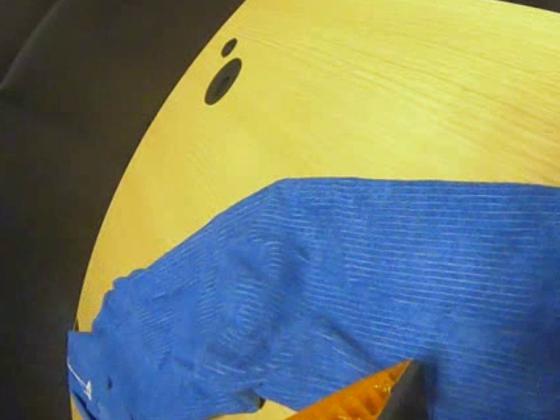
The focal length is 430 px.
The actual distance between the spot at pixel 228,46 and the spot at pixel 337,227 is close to 0.344 metres.
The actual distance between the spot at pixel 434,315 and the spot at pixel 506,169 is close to 0.074 metres.
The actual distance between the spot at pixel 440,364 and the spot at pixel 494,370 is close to 0.022 metres.
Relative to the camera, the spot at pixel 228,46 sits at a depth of 0.459 metres.
